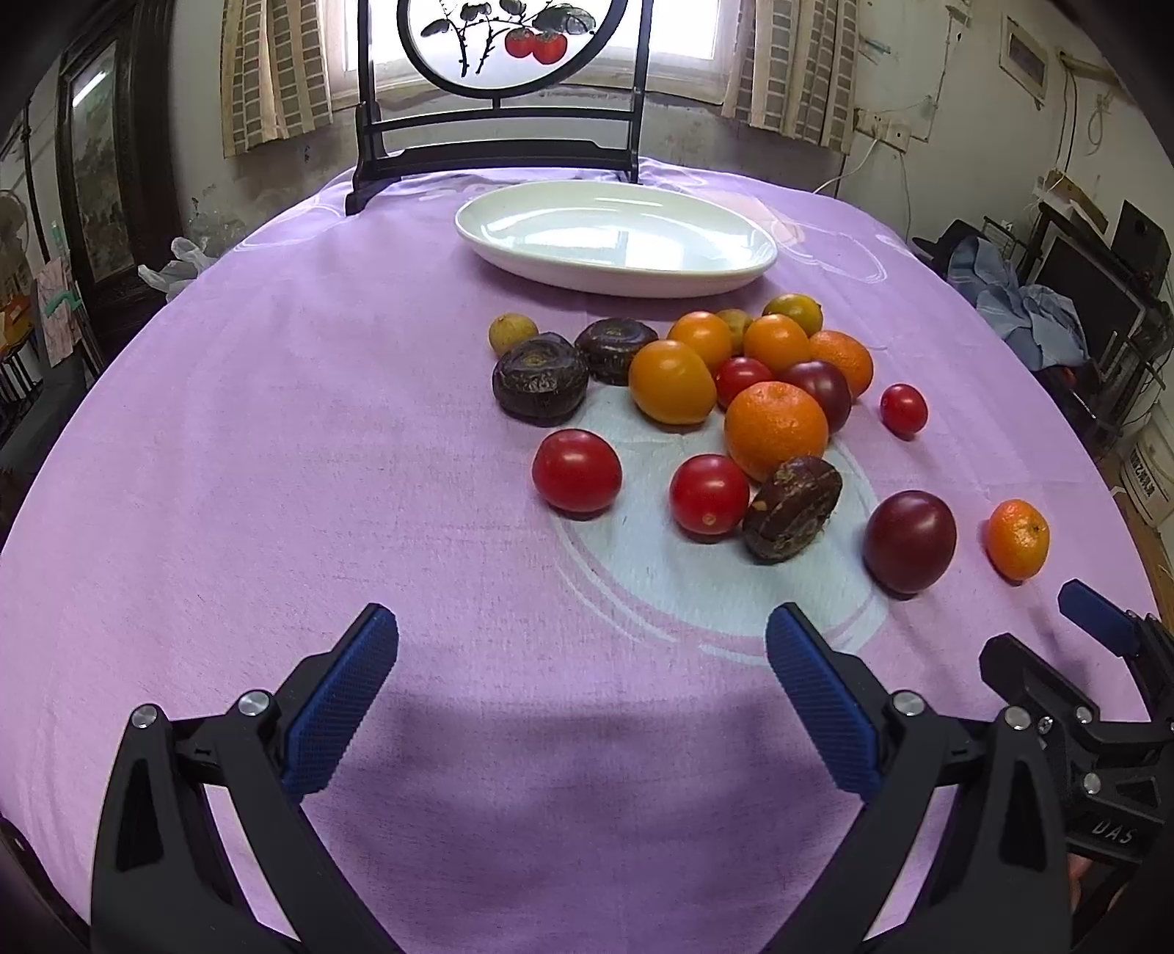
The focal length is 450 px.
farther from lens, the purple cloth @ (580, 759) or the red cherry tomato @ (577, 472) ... The red cherry tomato.
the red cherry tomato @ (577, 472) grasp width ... 3.2 cm.
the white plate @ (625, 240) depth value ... 34.1 cm.
